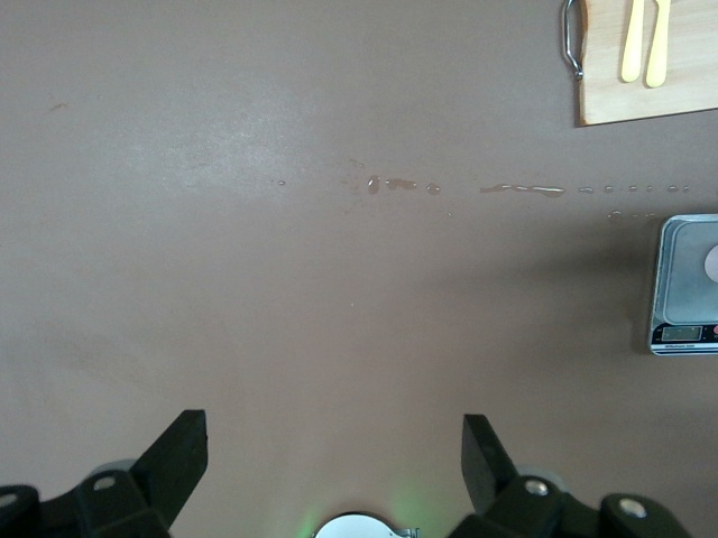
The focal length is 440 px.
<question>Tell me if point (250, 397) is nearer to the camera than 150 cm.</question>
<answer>Yes.</answer>
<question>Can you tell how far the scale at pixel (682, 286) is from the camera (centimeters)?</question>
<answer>I'd estimate 58.5 cm.</answer>
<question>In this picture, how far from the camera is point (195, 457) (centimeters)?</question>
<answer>About 14.2 cm from the camera.</answer>
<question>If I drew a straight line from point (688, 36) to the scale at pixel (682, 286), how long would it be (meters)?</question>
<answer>I get 0.316 m.</answer>
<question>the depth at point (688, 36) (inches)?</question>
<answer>Its depth is about 21.1 in.</answer>
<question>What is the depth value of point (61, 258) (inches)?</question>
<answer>I'd estimate 25.0 in.</answer>
